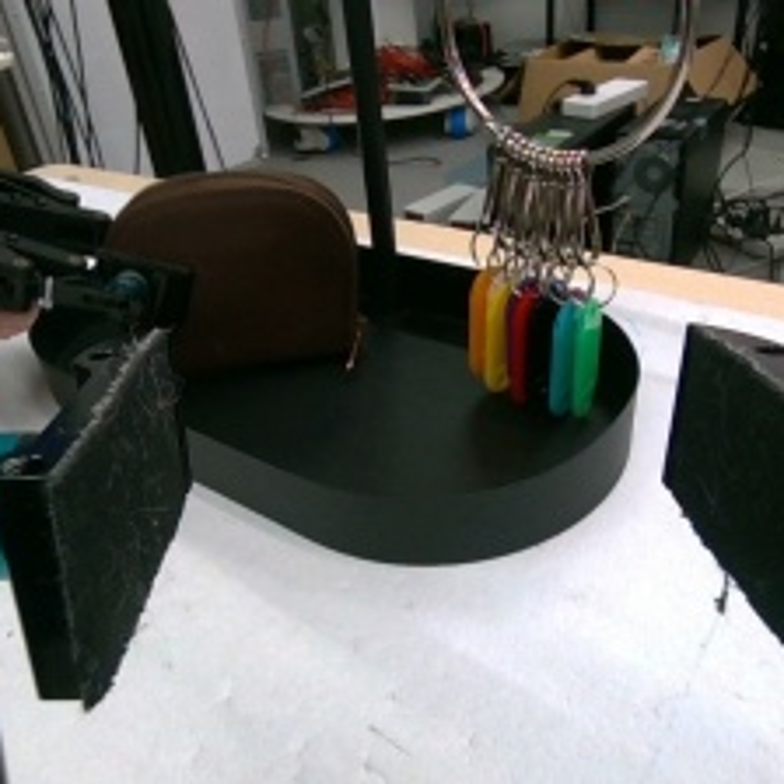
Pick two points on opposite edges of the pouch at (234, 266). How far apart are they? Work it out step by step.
True size ≈ 9.0 cm
Edge pixels: (228, 174), (241, 370)
Size in the image = √((241 − 228)² + (370 − 174)²) = 196 px
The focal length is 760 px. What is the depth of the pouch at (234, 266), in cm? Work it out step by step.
Depth = focal length × true size / size in the image = 760 × 9.0 / 196 = 34.9 cm
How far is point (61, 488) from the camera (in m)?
0.074
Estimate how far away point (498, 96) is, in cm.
297.3
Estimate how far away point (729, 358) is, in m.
0.095
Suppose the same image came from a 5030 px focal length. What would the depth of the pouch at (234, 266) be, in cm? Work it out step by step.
Depth = focal length × true size / size in the image = 5030 × 9.0 / 196 = 231.0 cm
